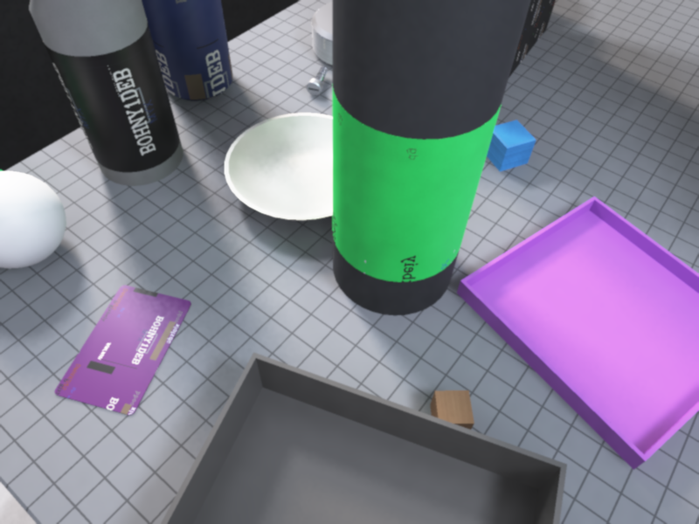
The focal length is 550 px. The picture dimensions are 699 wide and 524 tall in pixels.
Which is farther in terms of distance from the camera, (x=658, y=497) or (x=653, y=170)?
(x=653, y=170)

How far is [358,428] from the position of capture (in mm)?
331

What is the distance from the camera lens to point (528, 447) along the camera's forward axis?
0.33 m

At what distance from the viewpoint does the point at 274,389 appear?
342 mm

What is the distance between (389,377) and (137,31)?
28.4cm

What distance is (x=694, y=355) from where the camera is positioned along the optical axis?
36.6 centimetres

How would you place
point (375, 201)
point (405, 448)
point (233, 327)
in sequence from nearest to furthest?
1. point (375, 201)
2. point (405, 448)
3. point (233, 327)

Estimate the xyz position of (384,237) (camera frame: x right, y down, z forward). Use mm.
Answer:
(20, -14, 320)

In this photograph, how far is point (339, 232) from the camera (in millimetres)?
351

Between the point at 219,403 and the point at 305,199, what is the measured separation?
17.6 centimetres

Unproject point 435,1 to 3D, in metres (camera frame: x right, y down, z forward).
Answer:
(0.032, -0.098, 0.209)

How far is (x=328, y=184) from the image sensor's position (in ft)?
1.49

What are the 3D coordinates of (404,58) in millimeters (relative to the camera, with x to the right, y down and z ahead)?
(23, -84, 230)

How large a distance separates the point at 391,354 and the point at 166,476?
15.4cm

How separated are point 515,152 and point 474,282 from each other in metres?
0.13

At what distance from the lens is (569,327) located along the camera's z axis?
1.237 feet

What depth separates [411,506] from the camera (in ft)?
1.00

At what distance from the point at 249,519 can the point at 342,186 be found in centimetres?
18.9

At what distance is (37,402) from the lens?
0.34m

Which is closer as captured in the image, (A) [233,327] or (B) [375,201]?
(B) [375,201]

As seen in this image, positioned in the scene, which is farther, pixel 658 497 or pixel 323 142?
pixel 323 142

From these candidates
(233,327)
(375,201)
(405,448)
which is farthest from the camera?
(233,327)
